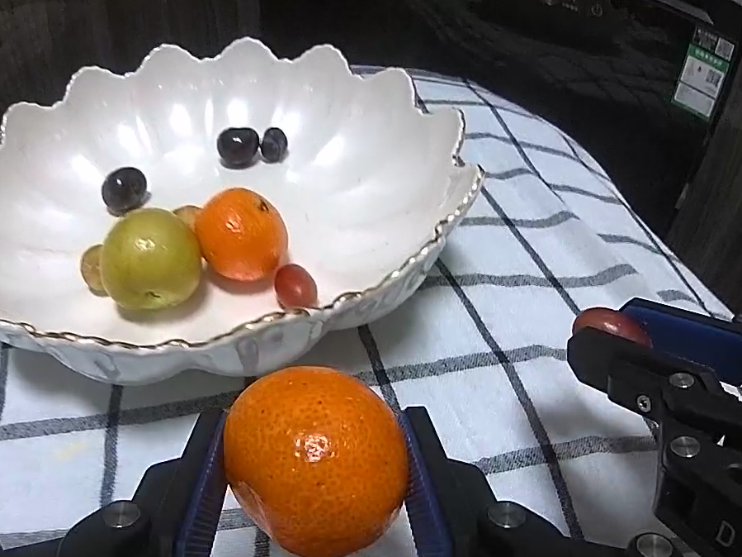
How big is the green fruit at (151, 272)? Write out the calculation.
True size ≈ 4.6 cm
Edges: (151, 208), (151, 310)
Size in pixels = 310 - 208 = 102 px
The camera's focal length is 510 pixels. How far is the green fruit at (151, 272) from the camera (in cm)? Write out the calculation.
Depth = focal length · true size / size in pixels = 510 · 4.6 / 102 = 23.0 cm
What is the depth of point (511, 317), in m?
0.25
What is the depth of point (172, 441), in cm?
19.9
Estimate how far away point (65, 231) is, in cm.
28.0
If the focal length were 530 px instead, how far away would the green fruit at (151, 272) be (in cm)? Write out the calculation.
Depth = focal length · true size / size in pixels = 530 · 4.6 / 102 = 23.9 cm
